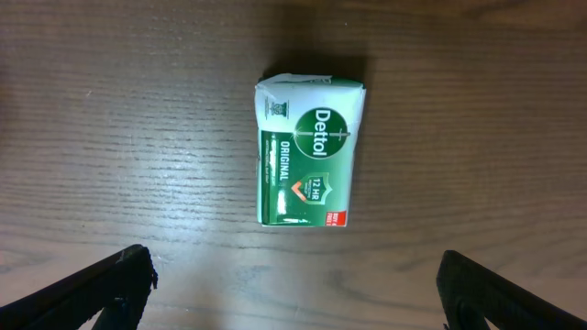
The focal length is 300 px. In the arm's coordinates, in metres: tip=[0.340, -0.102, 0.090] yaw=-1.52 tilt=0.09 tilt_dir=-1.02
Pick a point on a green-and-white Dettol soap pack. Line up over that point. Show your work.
Green-and-white Dettol soap pack: pixel (308, 105)
Spot straight below the gripper: (280, 175)
Error right in the image ≈ 0.014 m
Error up in the image ≈ 0.038 m
Image right, in the arm's axes = (cos(yaw), sin(yaw)) = (cos(-1.52), sin(-1.52)) = (0.051, -0.999)
Image up, in the arm's axes = (-sin(yaw), cos(yaw)) = (0.999, 0.051)
Move = error right × image right + error up × image up = 0.014 × (0.051, -0.999) + 0.038 × (0.999, 0.051) = (0.039, -0.012) m
Target = tip + move = (0.340, -0.102) + (0.039, -0.012) = (0.379, -0.114) m
Length of the move = √(0.039² + (-0.012)²) = 0.041 m
Lined up before moving (within 0.02 m)? 0.041 ≥ 0.02, so no
